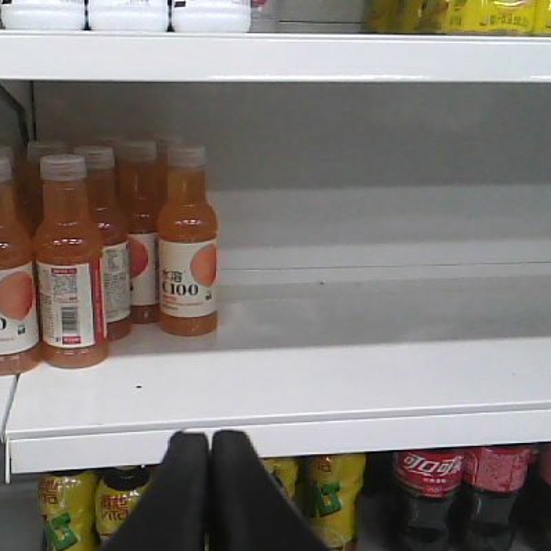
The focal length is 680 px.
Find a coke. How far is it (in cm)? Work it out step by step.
Pixel: (425, 474)
Endpoints: (393, 504), (448, 508)
Apparent span = √((448 − 393)² + (508 − 504)²) = 55 px
Real span ≈ 6.2 cm
Distance from the camera = focal length × real span / apparent span = 680 × 6.2 / 55 = 76.7 cm
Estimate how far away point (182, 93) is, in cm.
80.8
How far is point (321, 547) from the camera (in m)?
0.082
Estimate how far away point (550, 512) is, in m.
0.831
